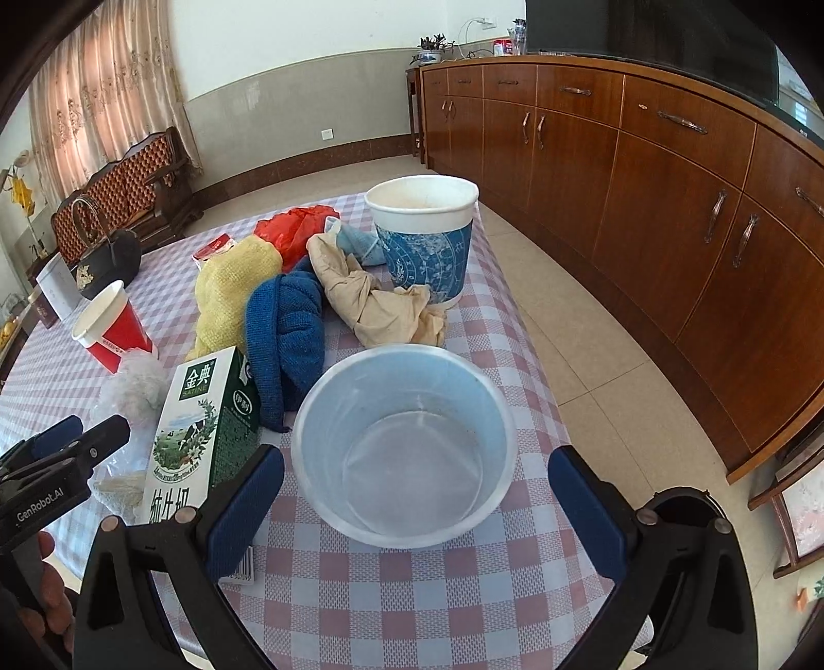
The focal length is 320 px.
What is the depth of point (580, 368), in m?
0.744
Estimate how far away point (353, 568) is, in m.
0.120
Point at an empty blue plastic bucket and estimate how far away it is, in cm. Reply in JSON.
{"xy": [407, 438], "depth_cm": 16.4}
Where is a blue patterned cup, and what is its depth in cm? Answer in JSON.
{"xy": [428, 237], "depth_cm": 17.7}
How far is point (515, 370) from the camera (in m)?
0.190
